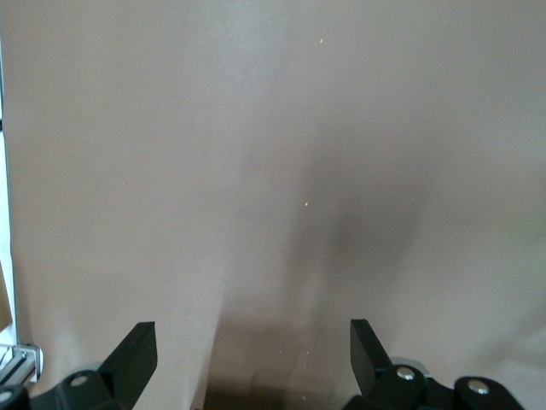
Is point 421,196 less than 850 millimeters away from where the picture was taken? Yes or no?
Yes
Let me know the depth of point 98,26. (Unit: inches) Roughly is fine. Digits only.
18
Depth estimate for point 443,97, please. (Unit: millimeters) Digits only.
495
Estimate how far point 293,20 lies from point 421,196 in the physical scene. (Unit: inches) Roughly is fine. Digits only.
13
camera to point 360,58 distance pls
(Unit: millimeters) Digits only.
474
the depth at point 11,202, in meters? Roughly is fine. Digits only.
0.53
